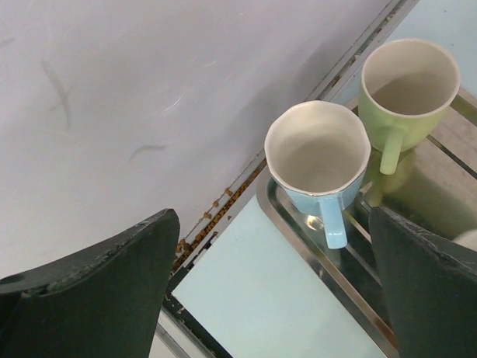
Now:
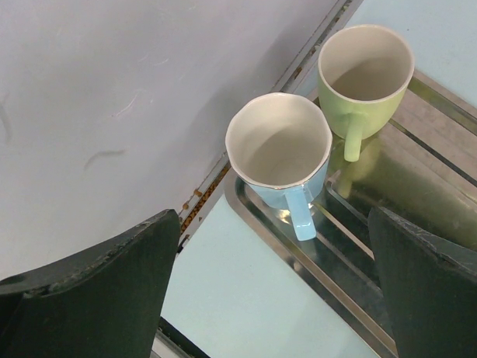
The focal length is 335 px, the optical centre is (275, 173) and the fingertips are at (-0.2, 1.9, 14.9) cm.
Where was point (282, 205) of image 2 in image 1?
[312, 212]
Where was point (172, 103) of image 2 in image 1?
[215, 104]
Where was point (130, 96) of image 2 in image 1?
[177, 94]
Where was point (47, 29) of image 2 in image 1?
[112, 27]
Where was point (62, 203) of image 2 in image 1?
[104, 192]
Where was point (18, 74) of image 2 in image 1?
[83, 68]
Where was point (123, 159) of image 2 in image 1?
[164, 154]
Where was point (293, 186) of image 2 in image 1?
[327, 194]
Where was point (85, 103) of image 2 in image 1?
[137, 99]
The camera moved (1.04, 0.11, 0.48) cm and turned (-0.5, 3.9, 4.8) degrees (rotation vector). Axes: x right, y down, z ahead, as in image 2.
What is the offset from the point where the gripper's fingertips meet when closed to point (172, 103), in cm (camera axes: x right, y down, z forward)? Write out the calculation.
Same point in image 1: (215, 104)
Lens distortion: small
With the camera's turn undone = (215, 104) rotated by (0.5, -3.9, -4.8) degrees = (185, 106)
Disparity in x = 185 - 172 = 13 px
Pixels from centre = 185 - 275 = -90 px
Depth = (focal length * move right - pixels from centre * move ahead) / disparity = (335 * 1.04 - (-90) * 0.48) / 13 = (348.4 - (-43.2)) / 13 = 391.6 / 13 = 30.1 cm
Right of the camera = (x - centre x) * depth / focal length = (172 - 275) * 30.1 / 335 = -9.3 cm
Down from the camera = (y - centre y) * depth / focal length = (103 - 173) * 30.1 / 335 = -6.3 cm
From the fingertips = (right, down, depth) - fingertips = (-9.3, -6.3, 30.1) - (-0.2, 1.9, 14.9) = (-9.1, -8.2, 15.2) cm
If I closed now, would that point be between the fingertips? no
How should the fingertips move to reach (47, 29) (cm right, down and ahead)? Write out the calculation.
Same point in image 1: (112, 27)
Lens distortion: small
With the camera's turn undone = (112, 27) rotated by (0.5, -3.9, -4.8) degrees = (70, 34)
Disparity in x = 70 - 47 = 23 px
Pixels from centre = 70 - 275 = -205 px
Depth = (focal length * move right - pixels from centre * move ahead) / disparity = (335 * 1.04 - (-205) * 0.48) / 23 = (348.4 - (-98.4)) / 23 = 446.8 / 23 = 19.4 cm
Right of the camera ~ -13.4 cm
Down from the camera ~ -8.5 cm
From the fingertips = (right, down, depth) - fingertips = (-13.4, -8.5, 19.4) - (-0.2, 1.9, 14.9) = (-13.2, -10.4, 4.5) cm
If I closed now, would that point be between the fingertips? no
